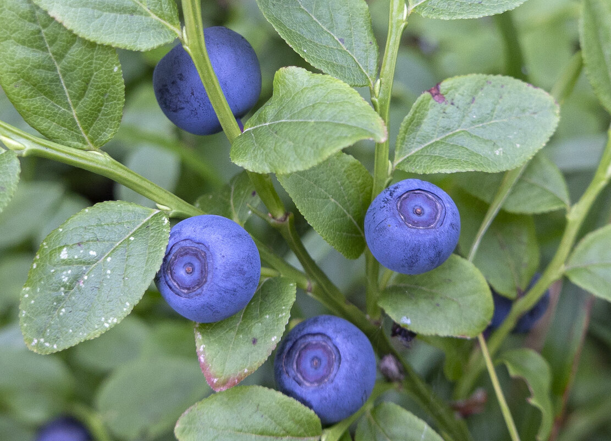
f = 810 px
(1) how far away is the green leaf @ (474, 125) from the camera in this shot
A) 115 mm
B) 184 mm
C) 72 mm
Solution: C)
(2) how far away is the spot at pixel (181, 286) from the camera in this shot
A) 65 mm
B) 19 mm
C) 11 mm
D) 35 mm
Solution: A)
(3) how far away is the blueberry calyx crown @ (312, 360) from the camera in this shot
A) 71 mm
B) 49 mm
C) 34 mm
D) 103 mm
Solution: A)
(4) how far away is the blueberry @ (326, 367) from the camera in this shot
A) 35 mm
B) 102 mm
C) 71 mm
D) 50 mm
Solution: C)
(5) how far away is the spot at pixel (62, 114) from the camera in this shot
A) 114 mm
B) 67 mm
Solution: B)
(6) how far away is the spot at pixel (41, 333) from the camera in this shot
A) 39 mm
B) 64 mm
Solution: B)
